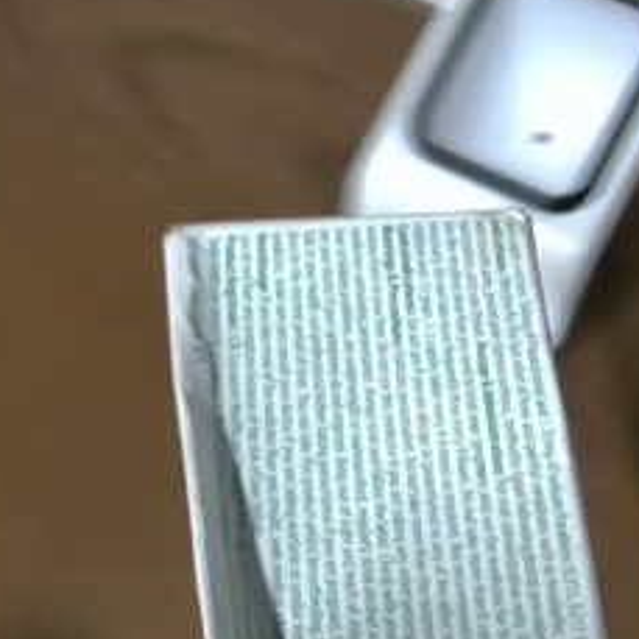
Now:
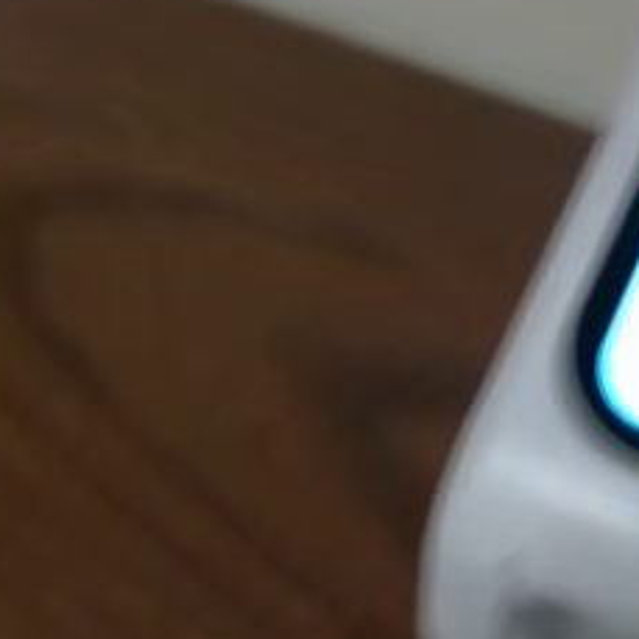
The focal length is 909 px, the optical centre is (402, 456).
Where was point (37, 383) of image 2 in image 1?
[214, 111]
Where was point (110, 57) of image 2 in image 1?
out of view
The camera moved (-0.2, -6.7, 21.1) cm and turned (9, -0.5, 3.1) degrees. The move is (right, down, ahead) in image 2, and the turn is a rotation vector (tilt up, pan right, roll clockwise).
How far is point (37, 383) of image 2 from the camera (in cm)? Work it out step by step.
Match in image 1: (214, 111)
Lens distortion: small
Without the rotation = (214, 111) rotated by (-9, 0.5, -3.1) degrees = (217, 277)
Parallax in x = 217 - 37 = 180 px
Pixels from centre = 217 - 402 = -185 px
Depth = (focal length × move right - pixels from centre × move ahead) / parallax = (909 × (-0.2) - (-185) × 21.1) / 180 = (-181.8 - (-3903.5)) / 180 = 3721.7 / 180 = 20.7 cm
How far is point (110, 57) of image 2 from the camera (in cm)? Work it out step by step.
Match in image 1: out of view, so can't triangulate
Depth by eye ≈ 26.9 cm
